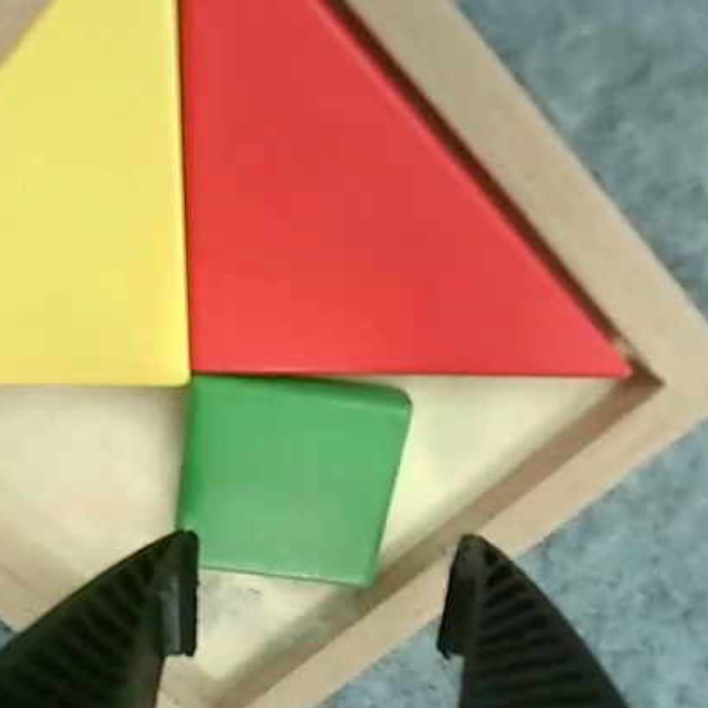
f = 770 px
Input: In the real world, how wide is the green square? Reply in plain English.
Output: I'd estimate 3.5 centimetres.
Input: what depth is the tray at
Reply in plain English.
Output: The tray sits about 12.1 centimetres away.
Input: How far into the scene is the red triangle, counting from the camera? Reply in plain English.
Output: Roughly 11.1 centimetres from the viewpoint.
